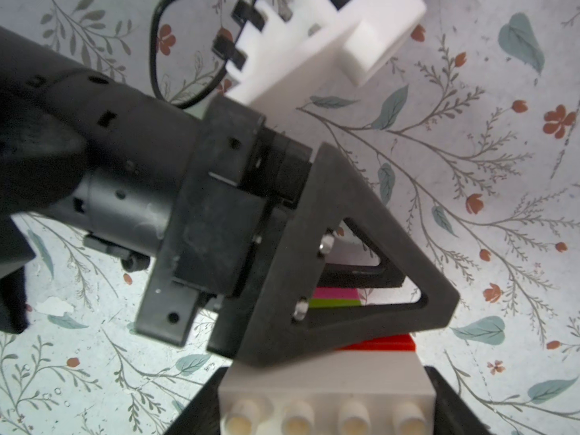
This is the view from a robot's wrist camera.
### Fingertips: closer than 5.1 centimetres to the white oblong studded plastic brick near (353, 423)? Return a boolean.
True

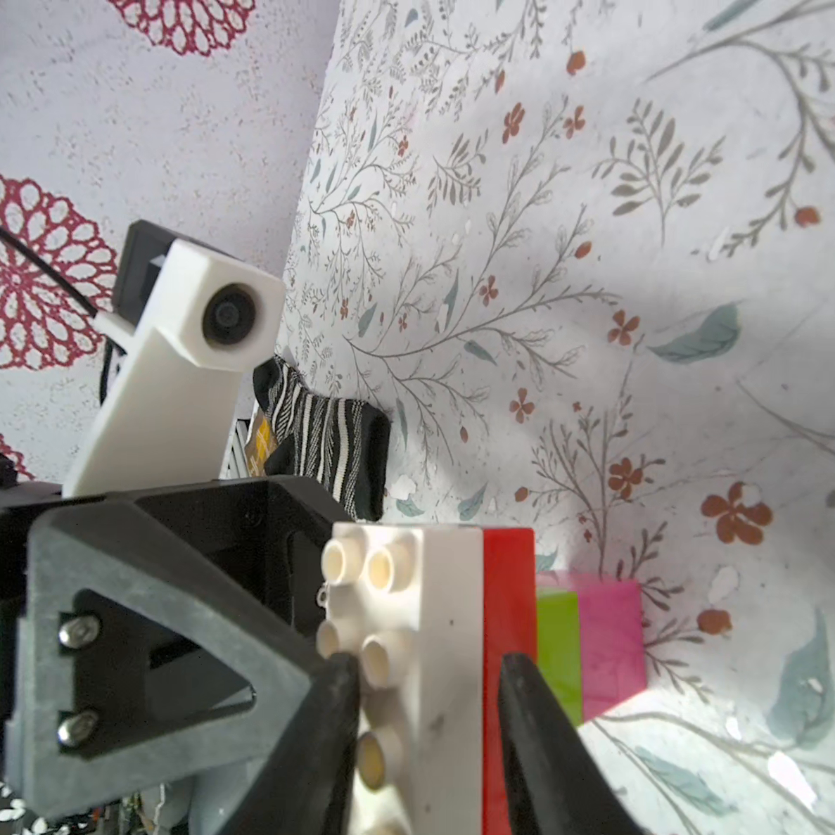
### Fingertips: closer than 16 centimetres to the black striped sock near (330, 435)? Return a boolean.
False

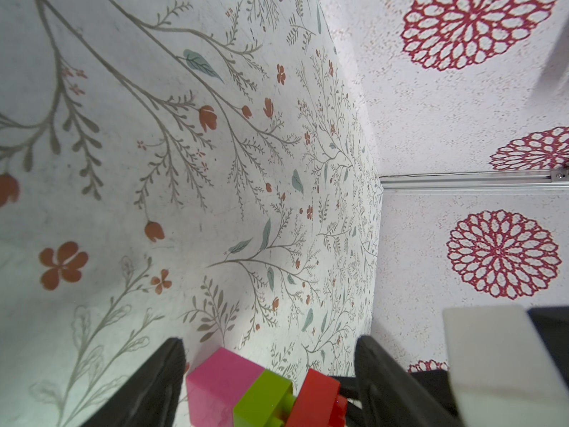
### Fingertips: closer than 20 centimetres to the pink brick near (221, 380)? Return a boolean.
True

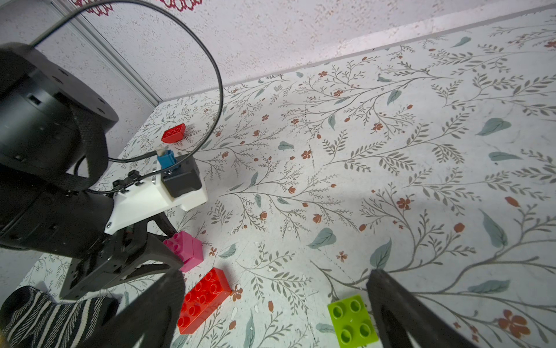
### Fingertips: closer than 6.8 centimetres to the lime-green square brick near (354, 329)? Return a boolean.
False

